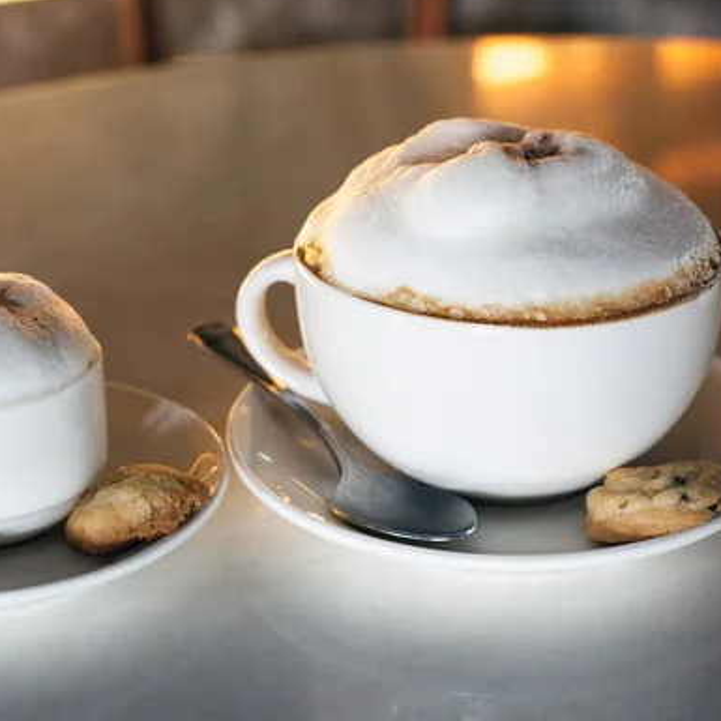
* **the ceramic cup rim @ column 508, row 324 distance from viewpoint:** 48.6 cm
* **distance camera to the white saucer @ column 519, row 527:** 51.4 cm
* **lens-to-chocolate chip cookie @ column 660, row 500 distance:** 49.8 cm
* **the ceramic cup rim @ column 508, row 324 / the chocolate chip cookie @ column 660, row 500 distance:** 6.4 cm
* **dist the white saucer @ column 519, row 527 to the point at column 514, row 519:** 0.5 cm
* **the point at column 647, row 600 observed depth:** 50.3 cm
